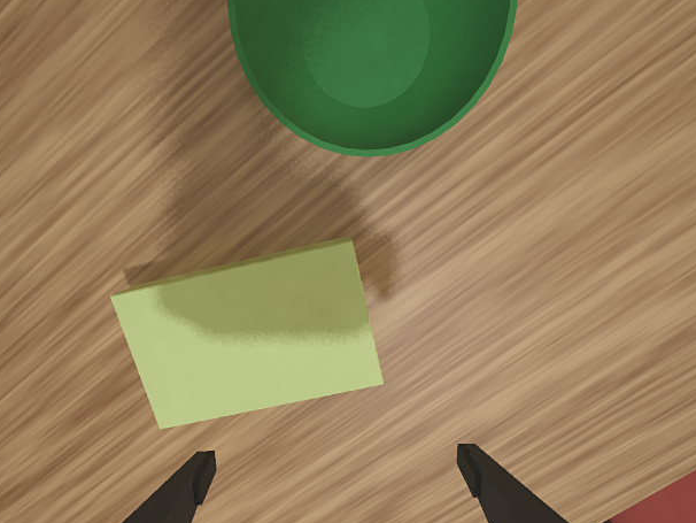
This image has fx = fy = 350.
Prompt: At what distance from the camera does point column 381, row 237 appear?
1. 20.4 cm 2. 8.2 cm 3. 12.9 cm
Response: 1

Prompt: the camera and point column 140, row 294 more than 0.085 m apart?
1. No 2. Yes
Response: 2

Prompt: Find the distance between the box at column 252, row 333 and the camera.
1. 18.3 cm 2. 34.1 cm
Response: 1

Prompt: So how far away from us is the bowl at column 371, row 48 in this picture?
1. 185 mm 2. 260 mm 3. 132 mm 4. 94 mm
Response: 1

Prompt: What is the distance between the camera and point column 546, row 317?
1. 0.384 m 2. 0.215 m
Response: 2

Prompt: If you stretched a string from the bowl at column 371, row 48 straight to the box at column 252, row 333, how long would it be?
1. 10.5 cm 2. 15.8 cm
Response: 2

